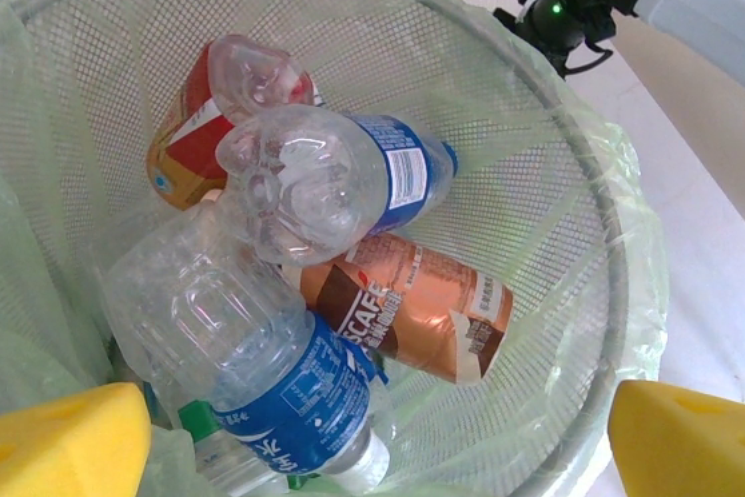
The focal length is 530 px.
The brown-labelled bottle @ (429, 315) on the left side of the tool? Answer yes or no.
No.
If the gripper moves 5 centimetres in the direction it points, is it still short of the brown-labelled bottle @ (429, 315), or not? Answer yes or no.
Yes.
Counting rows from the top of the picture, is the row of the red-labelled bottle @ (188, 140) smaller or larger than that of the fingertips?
Smaller.
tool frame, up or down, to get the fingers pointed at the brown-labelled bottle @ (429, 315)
Down.
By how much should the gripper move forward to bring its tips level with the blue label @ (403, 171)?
Approximately 14.2 centimetres.
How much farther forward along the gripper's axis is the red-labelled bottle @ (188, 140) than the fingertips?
Approximately 17.2 centimetres.
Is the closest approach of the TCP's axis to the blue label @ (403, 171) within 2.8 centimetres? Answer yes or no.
Yes.
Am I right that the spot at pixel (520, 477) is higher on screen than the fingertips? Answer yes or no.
No.
